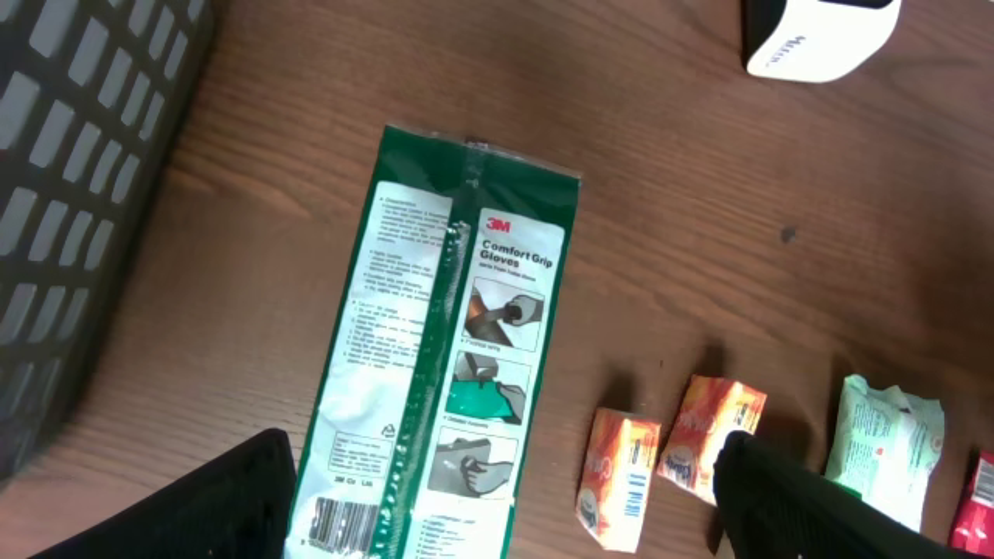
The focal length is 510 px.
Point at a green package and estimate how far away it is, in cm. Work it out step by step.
Pixel: (412, 460)
Endpoints: (333, 340), (540, 381)
Apparent size = sqrt((540 - 333)^2 + (381 - 340)^2) = 211 px
True size: about 13.4 cm
Distance = focal length * true size / apparent size = 510 * 13.4 / 211 = 32.4 cm
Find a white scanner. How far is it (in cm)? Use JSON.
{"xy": [813, 38], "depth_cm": 35.3}
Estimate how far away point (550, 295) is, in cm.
34.2
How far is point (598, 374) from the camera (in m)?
0.349
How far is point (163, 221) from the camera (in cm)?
30.8
